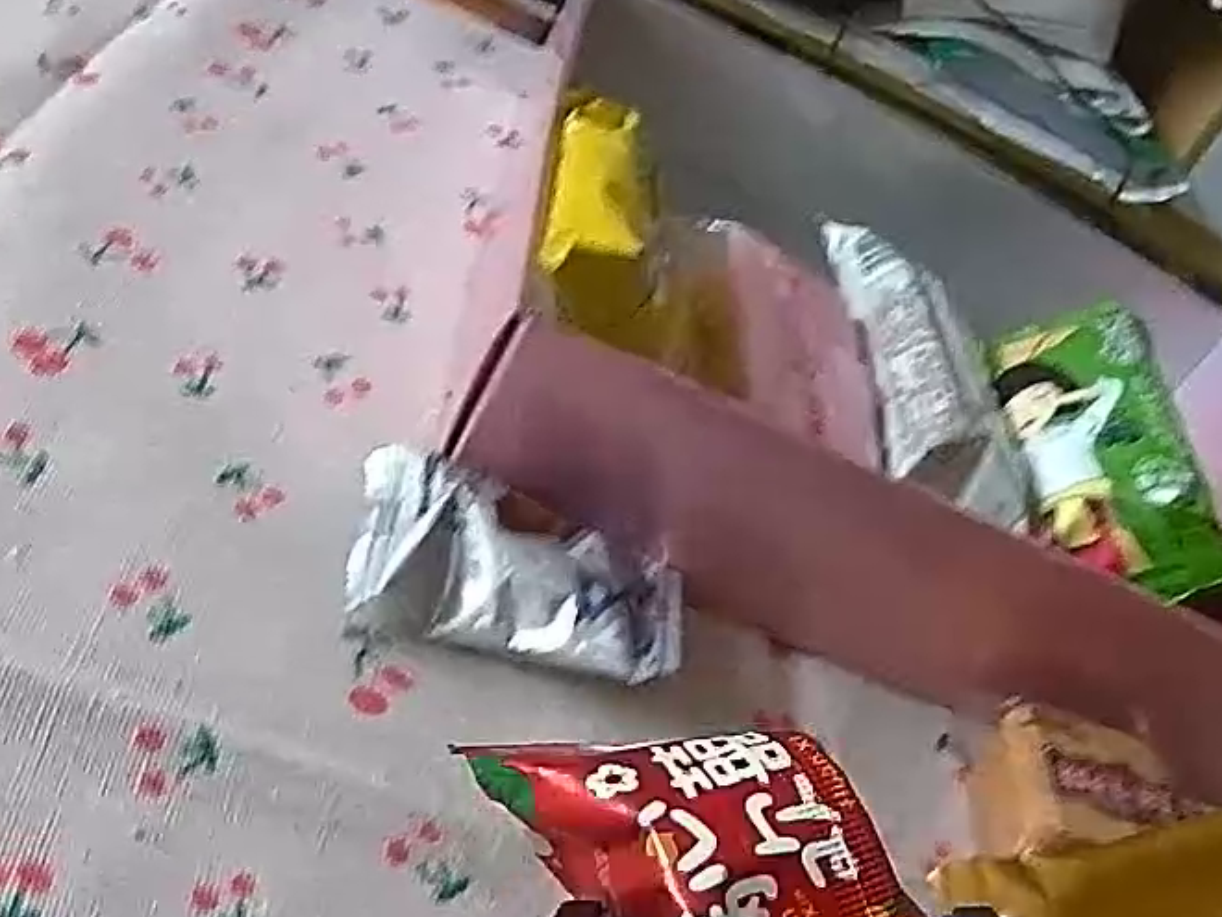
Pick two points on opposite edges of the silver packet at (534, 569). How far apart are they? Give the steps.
Physical size ≈ 5.8 cm
Edges: (352, 537), (678, 595)
Apparent size = √((678 - 352)² + (595 - 537)²) = 331 px
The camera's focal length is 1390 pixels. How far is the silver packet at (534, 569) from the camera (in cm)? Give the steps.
Distance from the camera = focal length × physical size / apparent size = 1390 × 5.8 / 331 = 24.4 cm
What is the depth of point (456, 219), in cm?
31.5
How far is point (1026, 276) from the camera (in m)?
0.427
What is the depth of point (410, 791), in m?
0.200
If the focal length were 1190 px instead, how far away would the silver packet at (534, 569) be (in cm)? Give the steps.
Distance from the camera = focal length × physical size / apparent size = 1190 × 5.8 / 331 = 20.9 cm
